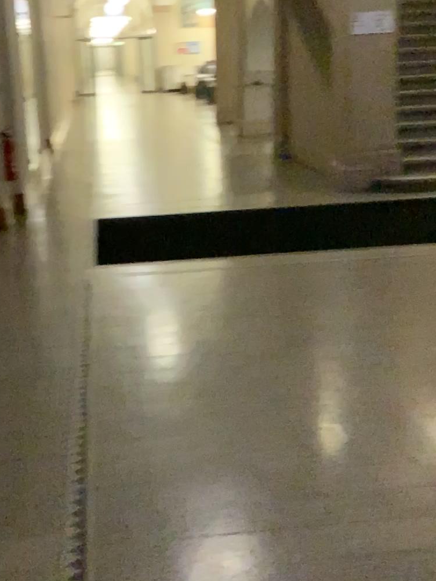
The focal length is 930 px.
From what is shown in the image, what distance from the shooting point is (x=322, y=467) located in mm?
3482

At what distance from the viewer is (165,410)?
159 inches

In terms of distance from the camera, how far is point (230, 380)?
14.3ft

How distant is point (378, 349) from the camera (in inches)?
187

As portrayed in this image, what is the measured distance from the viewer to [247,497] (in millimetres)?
3261

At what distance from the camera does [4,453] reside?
12.0ft

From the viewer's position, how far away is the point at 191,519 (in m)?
3.12

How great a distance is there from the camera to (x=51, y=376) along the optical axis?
176 inches
